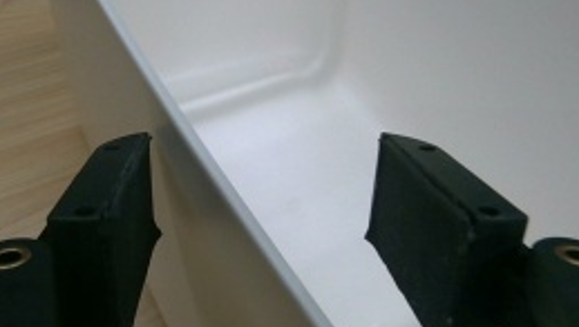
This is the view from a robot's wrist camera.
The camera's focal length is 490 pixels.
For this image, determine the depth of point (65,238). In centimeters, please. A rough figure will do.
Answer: 7 centimeters.
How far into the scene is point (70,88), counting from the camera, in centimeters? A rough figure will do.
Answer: Looks like 29 centimeters.
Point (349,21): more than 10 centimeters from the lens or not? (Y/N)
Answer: Y
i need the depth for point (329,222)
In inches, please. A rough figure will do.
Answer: Roughly 10 inches.
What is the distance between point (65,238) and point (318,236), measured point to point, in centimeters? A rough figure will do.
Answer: Close to 18 centimeters.
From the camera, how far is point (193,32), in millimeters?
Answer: Around 279 millimeters.
